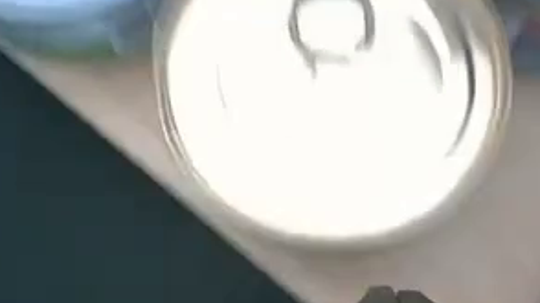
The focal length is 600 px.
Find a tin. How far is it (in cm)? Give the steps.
Location: (337, 94)
Edges: (161, 27), (497, 139)
Size in pixels = √((497 - 161)² + (139 - 27)²) = 354 px
Actual size ≈ 8.6 cm
Distance = focal length × actual size / size in pixels = 600 × 8.6 / 354 = 14.6 cm
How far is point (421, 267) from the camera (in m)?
0.176
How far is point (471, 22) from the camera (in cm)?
14.5
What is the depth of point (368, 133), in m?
0.139
